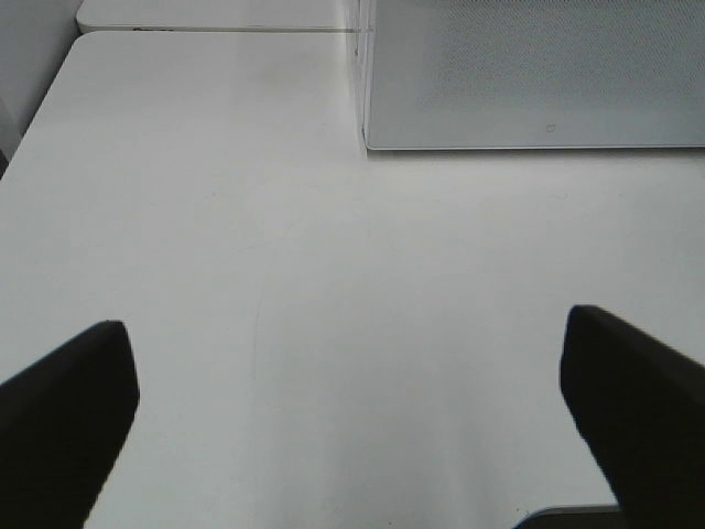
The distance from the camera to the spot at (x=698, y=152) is 54.9 cm.
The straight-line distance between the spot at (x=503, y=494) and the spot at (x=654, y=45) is 36.7 cm.
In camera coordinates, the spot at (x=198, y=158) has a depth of 52.4 cm.
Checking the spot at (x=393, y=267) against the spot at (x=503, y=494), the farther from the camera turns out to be the spot at (x=393, y=267).
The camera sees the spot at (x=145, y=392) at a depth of 36.9 cm.
